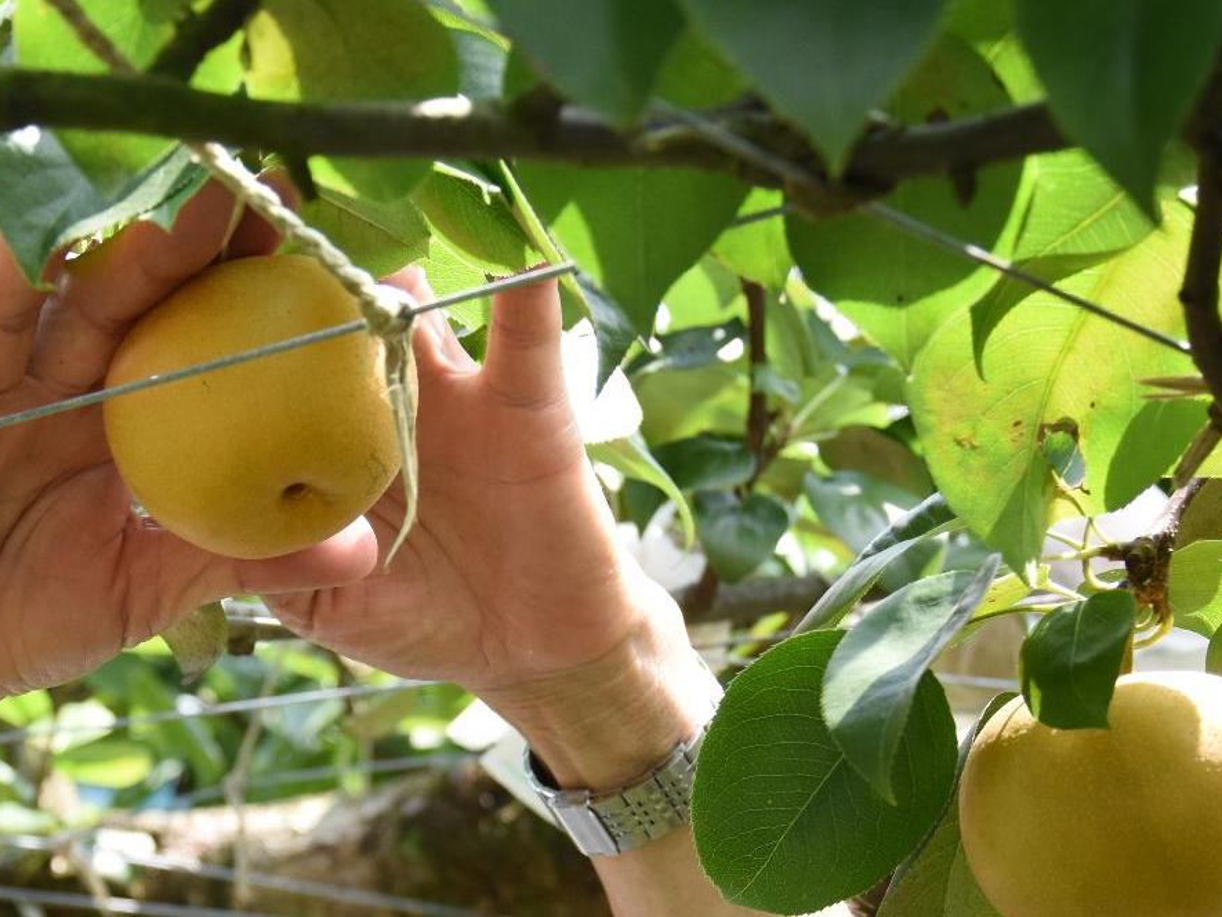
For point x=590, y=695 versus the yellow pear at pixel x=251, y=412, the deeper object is point x=590, y=695.
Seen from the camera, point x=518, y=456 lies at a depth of 1.129 meters.
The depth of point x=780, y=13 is 0.615 meters.
